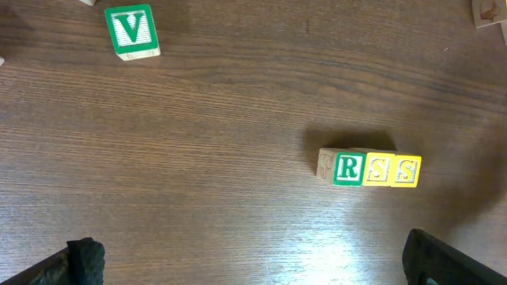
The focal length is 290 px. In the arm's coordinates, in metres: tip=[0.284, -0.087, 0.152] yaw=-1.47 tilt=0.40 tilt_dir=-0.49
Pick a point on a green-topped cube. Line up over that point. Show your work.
Green-topped cube: at (129, 19)
Where the gripper would land: (201, 165)
Offset right in the image ≈ -0.051 m
Offset up in the image ≈ 0.109 m
Image right, in the arm's axes = (cos(yaw), sin(yaw)) = (cos(-1.47), sin(-1.47)) = (0.101, -0.995)
Image up, in the arm's axes = (-sin(yaw), cos(yaw)) = (0.995, 0.101)
Move = offset right × image right + offset up × image up = -0.051 × (0.101, -0.995) + 0.109 × (0.995, 0.101) = (0.103, 0.062) m
Goal = tip + move = (0.284, -0.087) + (0.103, 0.062) = (0.387, -0.025) m
Length of the move = √(0.103² + 0.062²) = 0.120 m
Lined up before moving (within 0.02 m)? 0.120 ≥ 0.02, so no
